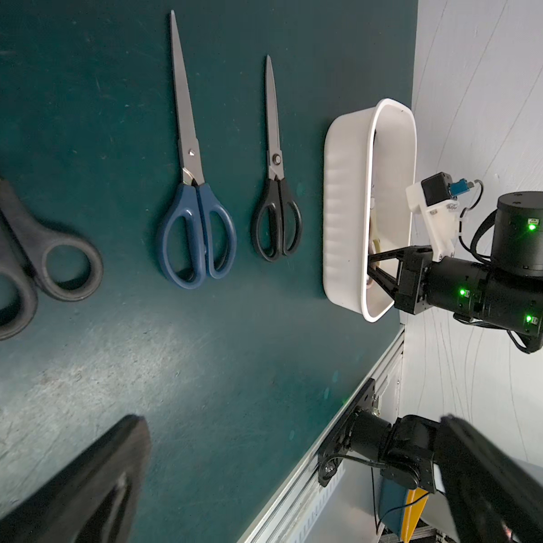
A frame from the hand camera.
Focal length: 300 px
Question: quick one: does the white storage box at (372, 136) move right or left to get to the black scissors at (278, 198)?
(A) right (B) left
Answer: B

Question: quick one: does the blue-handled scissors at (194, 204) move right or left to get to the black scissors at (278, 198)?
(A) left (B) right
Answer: B

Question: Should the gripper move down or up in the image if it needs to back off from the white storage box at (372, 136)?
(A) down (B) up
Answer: A

